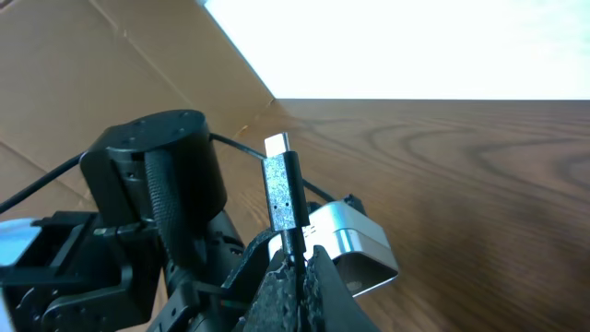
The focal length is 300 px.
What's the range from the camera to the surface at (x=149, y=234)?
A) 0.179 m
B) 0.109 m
A
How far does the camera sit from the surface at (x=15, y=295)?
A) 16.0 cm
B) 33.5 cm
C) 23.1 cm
A
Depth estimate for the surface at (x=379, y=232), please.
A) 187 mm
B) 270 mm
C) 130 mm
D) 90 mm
C
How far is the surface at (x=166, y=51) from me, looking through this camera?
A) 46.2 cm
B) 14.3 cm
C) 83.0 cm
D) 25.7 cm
C
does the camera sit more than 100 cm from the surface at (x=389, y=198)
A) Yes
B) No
B
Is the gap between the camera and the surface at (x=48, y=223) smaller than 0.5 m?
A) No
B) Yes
B
